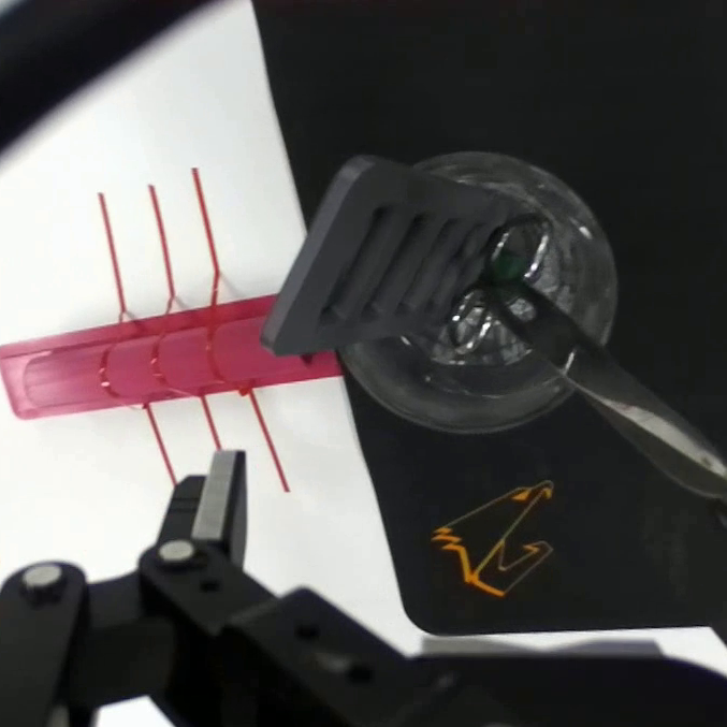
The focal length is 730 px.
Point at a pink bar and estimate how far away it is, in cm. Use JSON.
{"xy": [188, 352], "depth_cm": 35.2}
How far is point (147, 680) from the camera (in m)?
0.11
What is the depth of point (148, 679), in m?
0.11
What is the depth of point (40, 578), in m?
0.10
